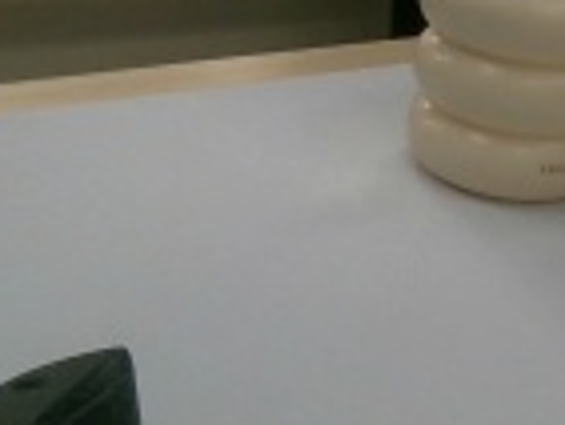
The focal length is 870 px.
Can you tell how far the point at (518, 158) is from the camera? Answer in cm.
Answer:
38
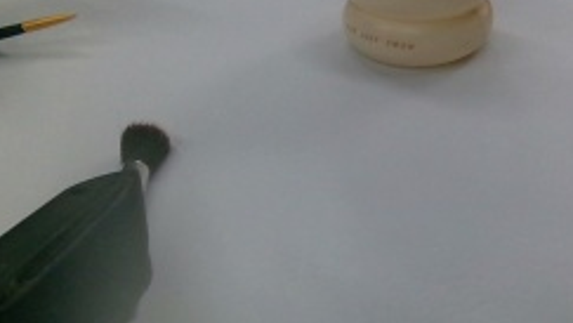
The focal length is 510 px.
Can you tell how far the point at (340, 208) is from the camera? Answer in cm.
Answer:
24
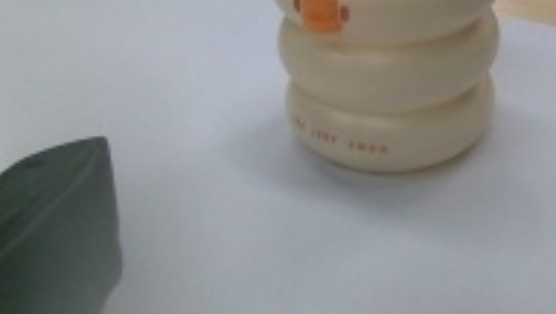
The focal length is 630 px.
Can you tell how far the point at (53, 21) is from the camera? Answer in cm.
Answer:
49
